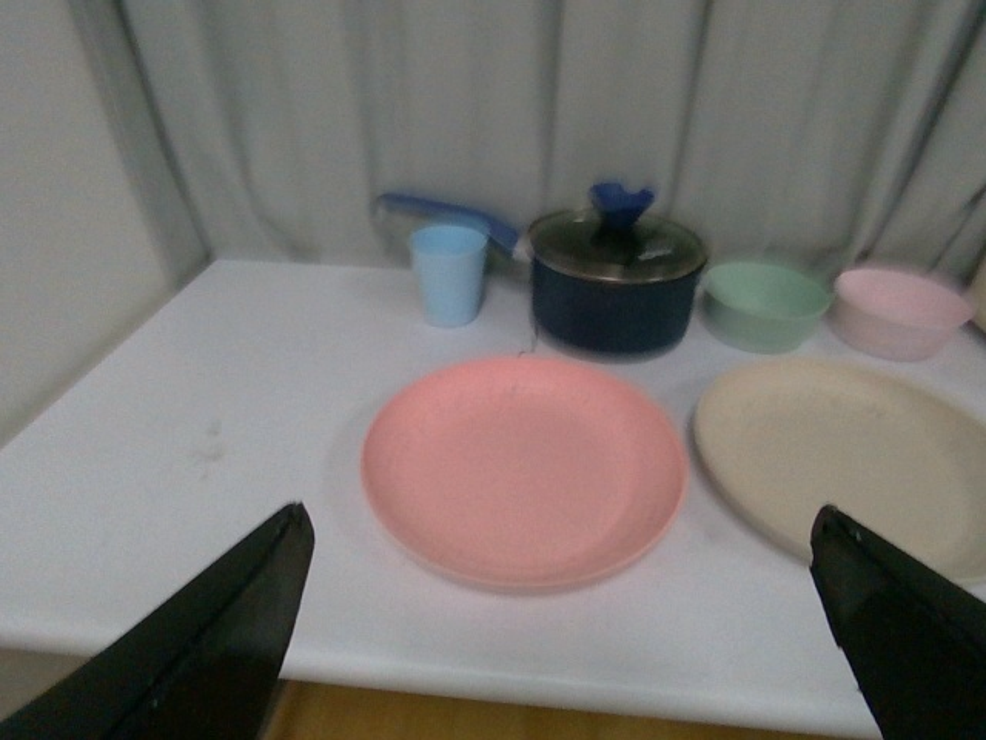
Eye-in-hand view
The gap between the jaw tips and the pink plate at column 523, row 469 is about 360 mm.
